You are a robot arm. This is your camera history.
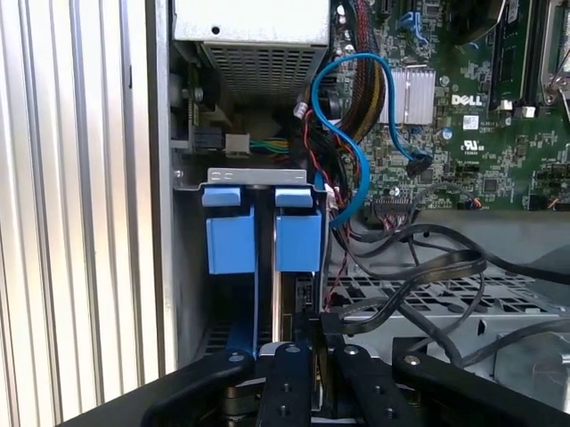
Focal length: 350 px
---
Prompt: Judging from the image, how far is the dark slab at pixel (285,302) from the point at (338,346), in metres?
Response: Just about 0.055 m.

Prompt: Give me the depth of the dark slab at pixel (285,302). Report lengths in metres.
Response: Depth: 0.172 m.

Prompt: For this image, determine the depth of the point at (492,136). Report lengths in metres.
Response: I'd say 0.295 m.

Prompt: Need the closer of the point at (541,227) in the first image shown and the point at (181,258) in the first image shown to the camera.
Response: The point at (181,258) in the first image shown, it seems.

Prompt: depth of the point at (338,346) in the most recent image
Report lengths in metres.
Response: It's roughly 0.120 m from the lens.

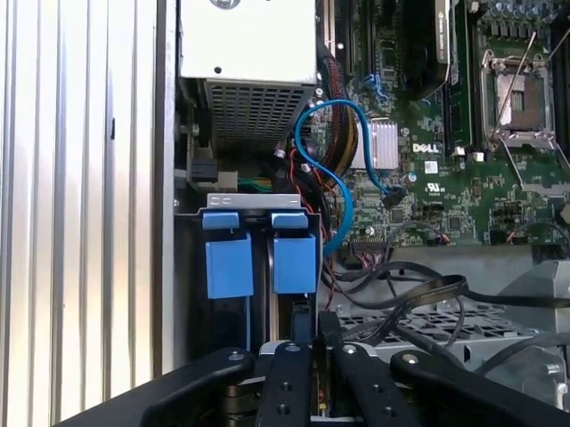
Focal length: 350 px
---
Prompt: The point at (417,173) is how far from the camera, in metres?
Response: I'd say 0.325 m.

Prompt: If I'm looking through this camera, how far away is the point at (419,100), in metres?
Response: The camera is 0.296 m from the point at (419,100).

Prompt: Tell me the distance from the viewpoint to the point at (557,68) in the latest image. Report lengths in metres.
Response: I'd say 0.350 m.

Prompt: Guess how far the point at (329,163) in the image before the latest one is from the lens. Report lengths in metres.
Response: Close to 0.220 m.

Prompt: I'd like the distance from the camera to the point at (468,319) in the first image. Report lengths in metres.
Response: About 0.232 m from the camera.

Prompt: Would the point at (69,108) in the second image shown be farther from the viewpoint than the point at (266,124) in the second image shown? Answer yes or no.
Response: yes

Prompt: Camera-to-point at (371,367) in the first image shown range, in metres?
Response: About 0.101 m.

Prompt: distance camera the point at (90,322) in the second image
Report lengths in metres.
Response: 0.300 m from the camera.

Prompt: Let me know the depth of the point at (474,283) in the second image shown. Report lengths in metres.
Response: Depth: 0.343 m.

